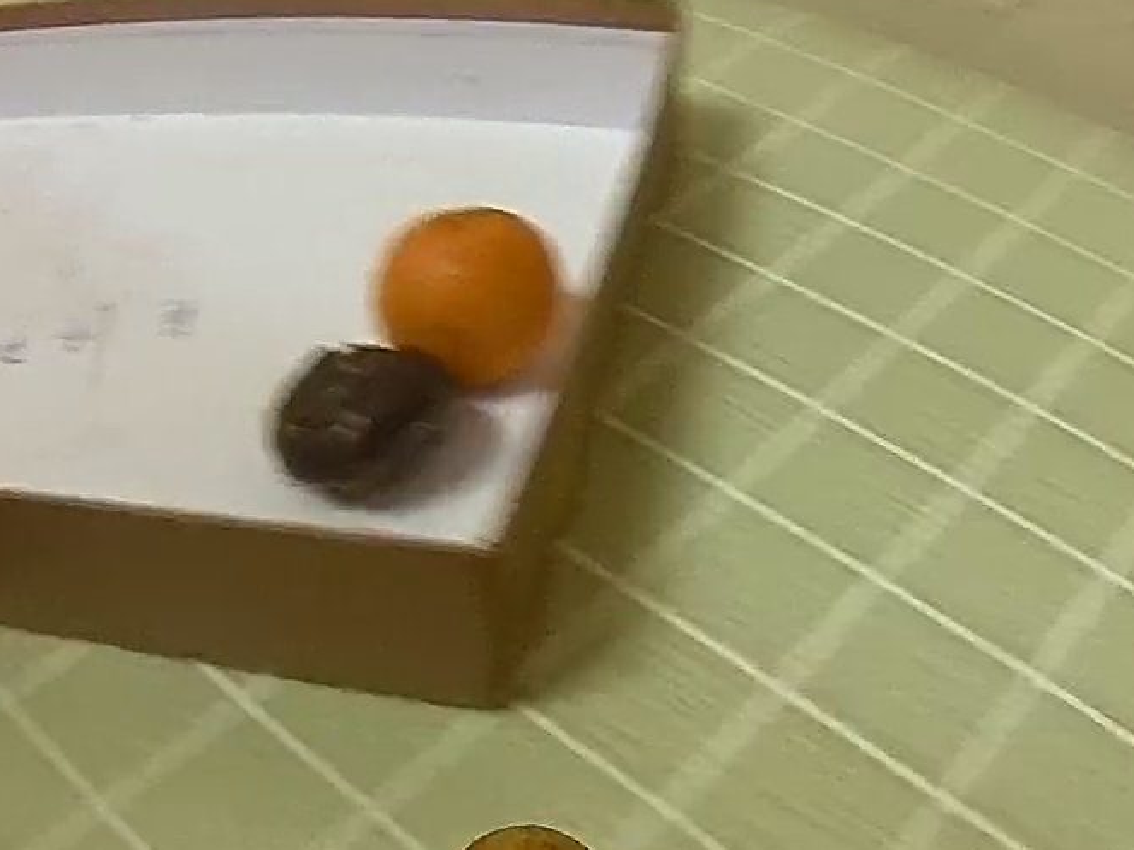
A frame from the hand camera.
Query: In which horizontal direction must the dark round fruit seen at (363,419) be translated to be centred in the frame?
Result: Right.
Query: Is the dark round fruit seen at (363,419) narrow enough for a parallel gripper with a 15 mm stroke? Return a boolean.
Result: False
